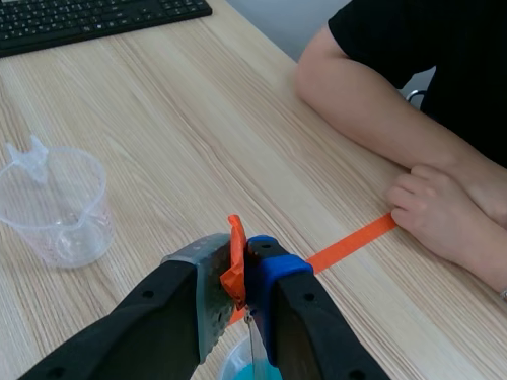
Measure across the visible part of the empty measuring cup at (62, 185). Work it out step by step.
Actual size ≈ 10.0 cm
Endpoints: (34, 251), (78, 149)
Apparent size = √((78 - 34)² + (251 - 149)²) = 111 px
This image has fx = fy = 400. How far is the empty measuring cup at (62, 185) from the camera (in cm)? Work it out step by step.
Depth = focal length × actual size / apparent size = 400 × 10.0 / 111 = 36.0 cm
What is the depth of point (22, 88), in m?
0.530
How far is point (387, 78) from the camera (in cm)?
51.2
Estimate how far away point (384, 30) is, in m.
0.470
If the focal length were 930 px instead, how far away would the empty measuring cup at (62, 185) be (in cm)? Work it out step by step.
Depth = focal length × actual size / apparent size = 930 × 10.0 / 111 = 83.8 cm
